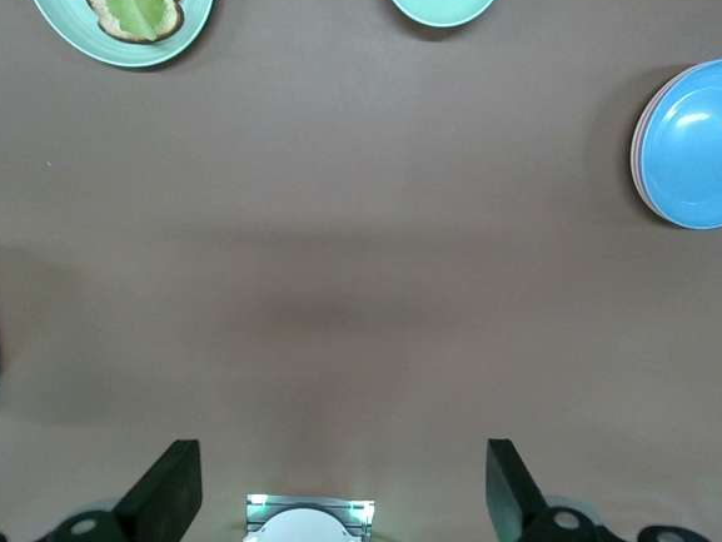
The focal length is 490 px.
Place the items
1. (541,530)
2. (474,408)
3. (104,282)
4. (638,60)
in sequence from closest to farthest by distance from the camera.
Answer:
(541,530) → (638,60) → (104,282) → (474,408)

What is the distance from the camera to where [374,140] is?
58.8cm

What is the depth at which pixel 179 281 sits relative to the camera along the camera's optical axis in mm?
639

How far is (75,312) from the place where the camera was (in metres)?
0.651

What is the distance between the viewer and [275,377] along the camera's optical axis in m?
0.680

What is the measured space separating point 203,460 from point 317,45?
590 mm

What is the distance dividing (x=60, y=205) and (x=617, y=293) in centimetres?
73.2

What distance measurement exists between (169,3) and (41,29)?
0.154 meters

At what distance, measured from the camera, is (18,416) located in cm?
69.6

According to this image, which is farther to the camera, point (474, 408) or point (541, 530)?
point (474, 408)

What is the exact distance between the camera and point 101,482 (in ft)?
2.393

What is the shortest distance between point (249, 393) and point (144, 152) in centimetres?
34.7

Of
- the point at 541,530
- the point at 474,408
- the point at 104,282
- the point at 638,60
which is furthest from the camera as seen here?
the point at 474,408

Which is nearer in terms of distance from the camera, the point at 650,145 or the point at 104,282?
the point at 650,145

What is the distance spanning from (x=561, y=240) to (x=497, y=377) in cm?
21.0

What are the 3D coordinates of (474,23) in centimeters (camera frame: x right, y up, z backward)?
(13.1, 28.6, -55.0)

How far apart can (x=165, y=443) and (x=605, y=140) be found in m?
0.727

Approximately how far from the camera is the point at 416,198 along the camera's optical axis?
23.90 inches

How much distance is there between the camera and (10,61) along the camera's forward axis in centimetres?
56.1

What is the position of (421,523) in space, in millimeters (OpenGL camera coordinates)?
(94, -396, -756)

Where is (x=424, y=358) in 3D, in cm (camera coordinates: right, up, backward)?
(8.9, -12.1, -67.2)

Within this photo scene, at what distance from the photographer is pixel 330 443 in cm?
71.2

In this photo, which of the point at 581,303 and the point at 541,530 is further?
the point at 581,303
